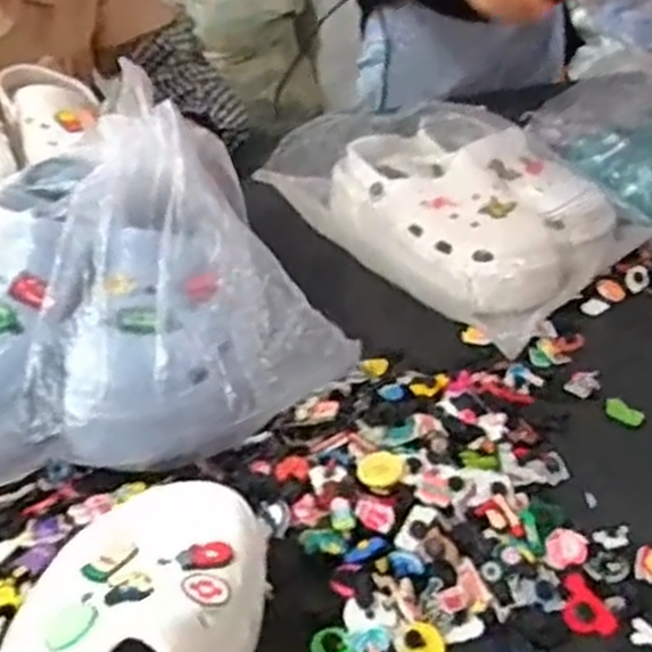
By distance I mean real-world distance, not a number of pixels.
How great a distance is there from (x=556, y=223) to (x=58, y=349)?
46.8 centimetres

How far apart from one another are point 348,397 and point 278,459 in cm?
8.7

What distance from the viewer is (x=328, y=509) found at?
567 millimetres

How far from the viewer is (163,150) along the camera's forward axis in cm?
61.2

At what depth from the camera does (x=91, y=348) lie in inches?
21.80

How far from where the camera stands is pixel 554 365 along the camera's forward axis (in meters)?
0.728

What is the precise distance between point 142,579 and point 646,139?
0.695 m

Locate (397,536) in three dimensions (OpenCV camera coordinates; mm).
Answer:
(45, 129, 547)

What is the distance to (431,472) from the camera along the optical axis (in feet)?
1.921

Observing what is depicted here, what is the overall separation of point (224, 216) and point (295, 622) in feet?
0.867

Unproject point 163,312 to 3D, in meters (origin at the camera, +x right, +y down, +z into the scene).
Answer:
(-0.104, -0.010, 0.573)

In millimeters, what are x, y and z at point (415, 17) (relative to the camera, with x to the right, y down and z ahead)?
(142, -485, 1338)

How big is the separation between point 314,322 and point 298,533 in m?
0.130

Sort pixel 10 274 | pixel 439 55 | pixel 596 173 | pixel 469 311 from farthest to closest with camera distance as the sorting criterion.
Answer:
pixel 439 55 > pixel 596 173 > pixel 469 311 > pixel 10 274

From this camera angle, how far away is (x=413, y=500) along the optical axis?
1.843 ft

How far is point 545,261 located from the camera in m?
0.769

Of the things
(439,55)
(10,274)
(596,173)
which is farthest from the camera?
(439,55)

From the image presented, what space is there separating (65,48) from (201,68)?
16.0 centimetres

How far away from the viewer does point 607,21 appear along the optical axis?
85.17 inches

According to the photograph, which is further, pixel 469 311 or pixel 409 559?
pixel 469 311

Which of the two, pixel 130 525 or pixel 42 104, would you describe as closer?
pixel 130 525

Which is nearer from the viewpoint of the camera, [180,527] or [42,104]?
[180,527]

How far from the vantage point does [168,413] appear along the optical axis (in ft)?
1.808
